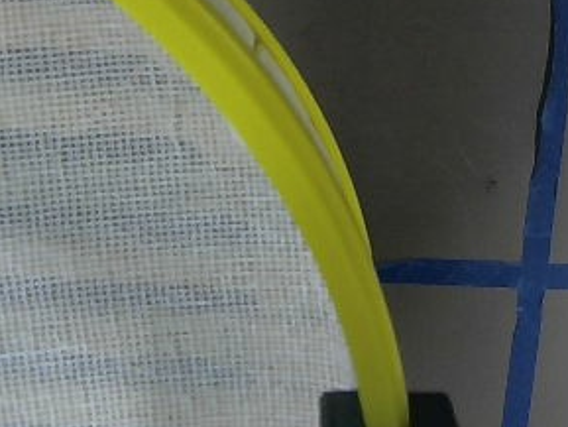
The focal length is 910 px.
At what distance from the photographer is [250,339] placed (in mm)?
182

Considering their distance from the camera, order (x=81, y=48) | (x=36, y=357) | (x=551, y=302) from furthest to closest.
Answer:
(x=551, y=302), (x=36, y=357), (x=81, y=48)

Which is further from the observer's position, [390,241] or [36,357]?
[390,241]

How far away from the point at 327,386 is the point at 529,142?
16.6 centimetres

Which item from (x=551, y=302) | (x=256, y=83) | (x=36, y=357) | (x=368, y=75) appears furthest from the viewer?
(x=551, y=302)

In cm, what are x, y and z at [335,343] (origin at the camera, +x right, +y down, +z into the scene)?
(1.0, 2.4, 17.4)

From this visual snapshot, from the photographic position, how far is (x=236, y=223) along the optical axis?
0.17 meters

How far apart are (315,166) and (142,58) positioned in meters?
0.05

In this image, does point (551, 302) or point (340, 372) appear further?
point (551, 302)

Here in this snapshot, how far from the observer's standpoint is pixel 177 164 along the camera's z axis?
6.78 inches

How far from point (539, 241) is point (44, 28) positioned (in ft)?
0.70

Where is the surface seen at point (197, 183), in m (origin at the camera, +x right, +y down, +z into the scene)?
(-0.016, -0.006, 0.173)

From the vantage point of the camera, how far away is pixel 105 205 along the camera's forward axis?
17.9 cm

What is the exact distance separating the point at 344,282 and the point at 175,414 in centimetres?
6.8

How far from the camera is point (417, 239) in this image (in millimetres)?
322

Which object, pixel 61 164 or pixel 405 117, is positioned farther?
pixel 405 117

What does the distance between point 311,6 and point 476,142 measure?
2.92 inches

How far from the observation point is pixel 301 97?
0.16 metres

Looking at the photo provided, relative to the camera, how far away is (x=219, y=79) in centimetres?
13.0

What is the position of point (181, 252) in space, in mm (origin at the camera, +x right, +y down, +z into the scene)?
(-20, 7, 180)

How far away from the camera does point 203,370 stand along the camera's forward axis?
0.614 ft

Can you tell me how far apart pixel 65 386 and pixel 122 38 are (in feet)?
0.24

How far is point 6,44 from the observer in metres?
0.17
